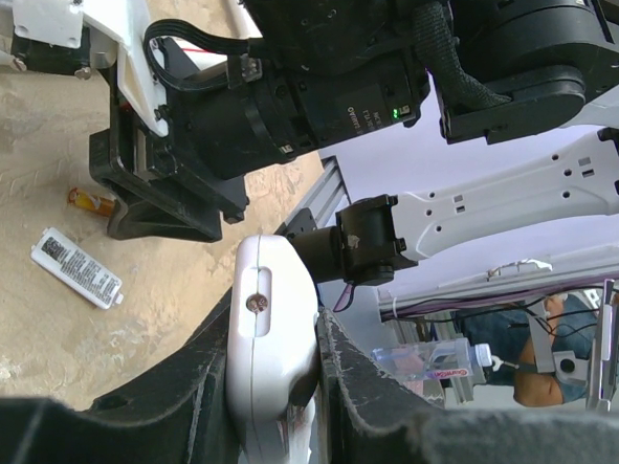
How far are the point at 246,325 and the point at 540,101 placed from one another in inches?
5.92

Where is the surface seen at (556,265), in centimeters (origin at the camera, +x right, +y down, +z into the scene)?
(41.2, 5.6, 74.8)

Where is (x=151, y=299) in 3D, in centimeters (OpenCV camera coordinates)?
(-11.4, 4.8, 32.1)

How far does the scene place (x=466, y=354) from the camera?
0.658 meters

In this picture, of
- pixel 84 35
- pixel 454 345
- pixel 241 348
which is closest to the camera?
pixel 241 348

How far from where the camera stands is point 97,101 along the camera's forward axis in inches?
12.42

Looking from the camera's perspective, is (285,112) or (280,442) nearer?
(280,442)

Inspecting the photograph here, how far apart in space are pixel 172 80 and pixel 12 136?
0.116m

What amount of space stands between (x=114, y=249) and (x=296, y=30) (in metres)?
0.207

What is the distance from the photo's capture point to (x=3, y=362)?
21.9 cm

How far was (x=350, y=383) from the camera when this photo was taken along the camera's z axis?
0.082m

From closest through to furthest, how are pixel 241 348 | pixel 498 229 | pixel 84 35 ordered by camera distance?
pixel 241 348 < pixel 84 35 < pixel 498 229

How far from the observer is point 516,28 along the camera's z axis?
176 mm

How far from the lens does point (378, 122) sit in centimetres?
20.9

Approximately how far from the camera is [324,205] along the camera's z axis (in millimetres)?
693

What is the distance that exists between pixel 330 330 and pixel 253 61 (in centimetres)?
14.0

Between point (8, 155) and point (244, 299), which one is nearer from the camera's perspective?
point (244, 299)

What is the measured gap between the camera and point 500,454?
1.21 inches

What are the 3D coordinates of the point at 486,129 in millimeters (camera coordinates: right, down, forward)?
(77, -44, 196)

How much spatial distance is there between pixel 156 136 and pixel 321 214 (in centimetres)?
48.5

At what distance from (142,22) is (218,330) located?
138 mm

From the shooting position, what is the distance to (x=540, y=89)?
0.177 meters

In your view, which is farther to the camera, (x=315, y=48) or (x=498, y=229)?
(x=498, y=229)
